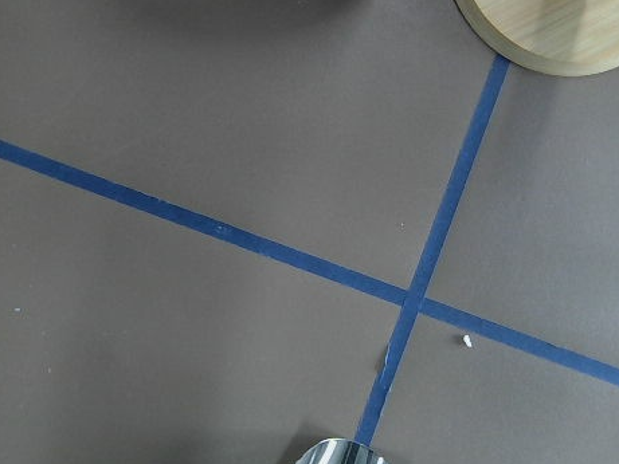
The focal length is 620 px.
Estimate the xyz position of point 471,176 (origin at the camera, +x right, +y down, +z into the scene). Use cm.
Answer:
(9.8, -3.4, 37.4)

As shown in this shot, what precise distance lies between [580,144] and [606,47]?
59mm

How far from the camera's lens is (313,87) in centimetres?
37.0

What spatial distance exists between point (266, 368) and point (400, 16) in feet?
0.74

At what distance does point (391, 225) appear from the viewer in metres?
0.37

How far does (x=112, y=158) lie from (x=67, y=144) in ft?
0.09

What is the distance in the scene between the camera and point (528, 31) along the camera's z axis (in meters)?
0.37

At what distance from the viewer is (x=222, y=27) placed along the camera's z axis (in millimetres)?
368

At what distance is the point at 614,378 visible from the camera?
0.38m

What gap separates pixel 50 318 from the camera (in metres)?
0.36

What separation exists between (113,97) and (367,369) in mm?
219

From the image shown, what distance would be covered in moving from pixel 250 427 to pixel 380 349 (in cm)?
8.9

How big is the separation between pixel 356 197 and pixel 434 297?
0.07 m

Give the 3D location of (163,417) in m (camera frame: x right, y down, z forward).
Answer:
(-0.085, 0.108, 0.360)

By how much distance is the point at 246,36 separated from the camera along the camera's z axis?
0.37 m

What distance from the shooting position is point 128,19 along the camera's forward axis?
36.5 centimetres

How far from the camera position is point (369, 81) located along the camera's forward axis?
1.221ft

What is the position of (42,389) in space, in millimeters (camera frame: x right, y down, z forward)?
(-153, 91, 357)
